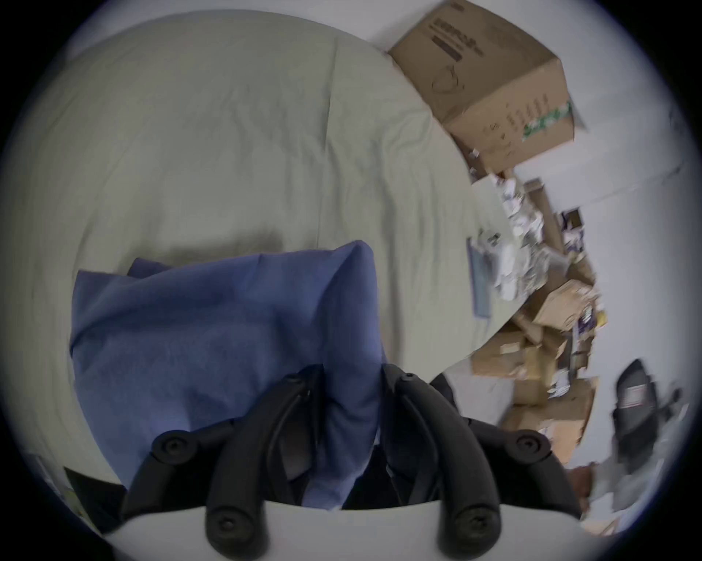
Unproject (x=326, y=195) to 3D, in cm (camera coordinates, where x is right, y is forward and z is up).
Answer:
(-2.5, 20.0, 8.8)

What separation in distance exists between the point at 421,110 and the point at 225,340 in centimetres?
66.3

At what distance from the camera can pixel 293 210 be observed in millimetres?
178

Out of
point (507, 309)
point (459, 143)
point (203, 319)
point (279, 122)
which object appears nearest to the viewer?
point (203, 319)

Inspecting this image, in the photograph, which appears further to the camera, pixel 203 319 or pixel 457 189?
pixel 457 189

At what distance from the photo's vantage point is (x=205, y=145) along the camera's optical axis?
138 millimetres

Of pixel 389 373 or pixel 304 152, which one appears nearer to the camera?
pixel 389 373

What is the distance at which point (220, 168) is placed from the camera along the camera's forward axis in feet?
0.476

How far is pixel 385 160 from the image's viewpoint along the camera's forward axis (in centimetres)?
26.7

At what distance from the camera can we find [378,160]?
258mm

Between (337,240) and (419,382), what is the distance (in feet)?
0.496

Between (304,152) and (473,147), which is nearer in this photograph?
(304,152)

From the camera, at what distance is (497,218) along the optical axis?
1.498ft

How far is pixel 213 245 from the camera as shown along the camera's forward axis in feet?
0.448

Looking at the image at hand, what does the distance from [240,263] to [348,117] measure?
10.83 inches

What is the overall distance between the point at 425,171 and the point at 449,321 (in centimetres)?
26.3

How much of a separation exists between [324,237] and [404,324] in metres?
0.130

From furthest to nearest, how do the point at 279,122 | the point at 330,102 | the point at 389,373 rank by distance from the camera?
the point at 330,102
the point at 279,122
the point at 389,373

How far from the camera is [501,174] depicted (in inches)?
30.69

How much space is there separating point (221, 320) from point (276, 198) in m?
0.114

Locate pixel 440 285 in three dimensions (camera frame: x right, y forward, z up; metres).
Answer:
(0.127, 0.282, -0.006)

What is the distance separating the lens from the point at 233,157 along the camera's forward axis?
0.501 feet

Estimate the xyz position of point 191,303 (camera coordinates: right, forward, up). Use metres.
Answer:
(-0.107, 0.112, -0.015)
